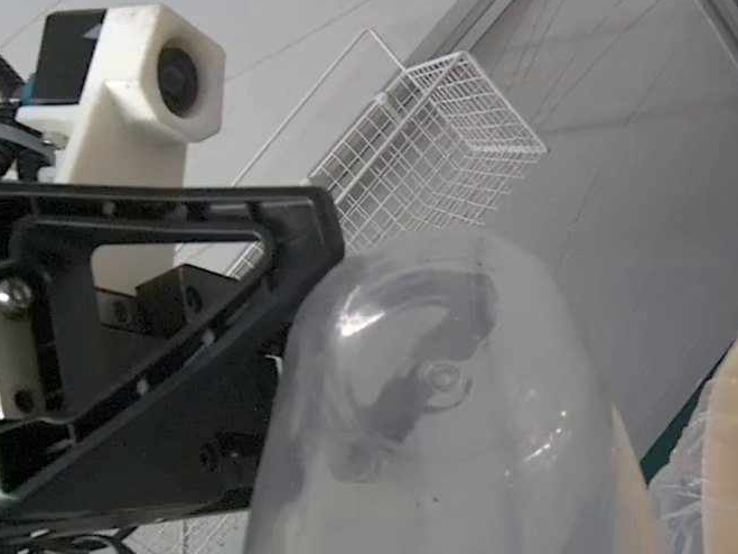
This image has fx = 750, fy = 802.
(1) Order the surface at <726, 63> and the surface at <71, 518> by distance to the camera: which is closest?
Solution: surface at <71, 518>
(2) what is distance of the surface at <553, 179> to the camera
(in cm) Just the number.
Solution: 67.2
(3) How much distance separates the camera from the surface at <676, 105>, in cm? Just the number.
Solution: 68.8
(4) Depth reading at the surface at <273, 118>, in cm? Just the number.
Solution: 61.9
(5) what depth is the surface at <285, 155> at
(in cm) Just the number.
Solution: 62.4
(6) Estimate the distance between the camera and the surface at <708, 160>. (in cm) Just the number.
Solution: 70.5
